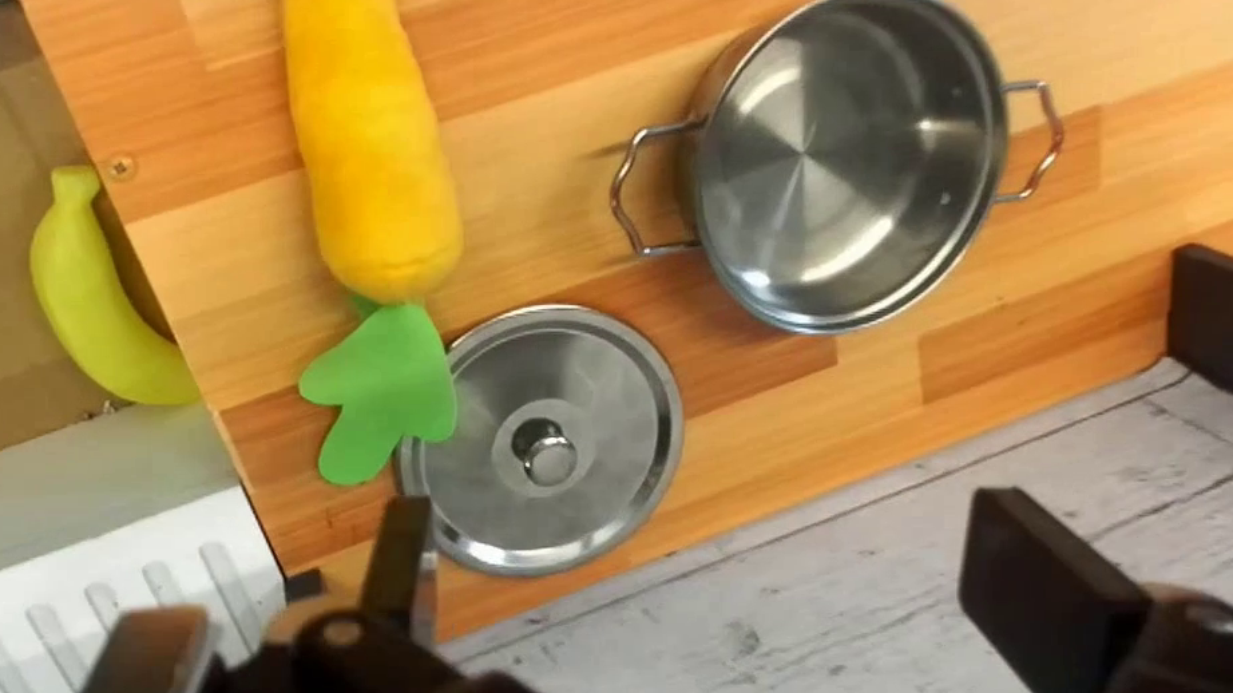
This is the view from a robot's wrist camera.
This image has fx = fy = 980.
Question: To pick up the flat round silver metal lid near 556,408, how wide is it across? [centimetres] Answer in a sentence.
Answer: I'd estimate 7.5 cm.

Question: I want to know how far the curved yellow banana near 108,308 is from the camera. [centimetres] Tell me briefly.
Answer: Looks like 35.1 cm.

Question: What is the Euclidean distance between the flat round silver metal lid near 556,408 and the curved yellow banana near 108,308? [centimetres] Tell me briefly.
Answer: 16.6 cm

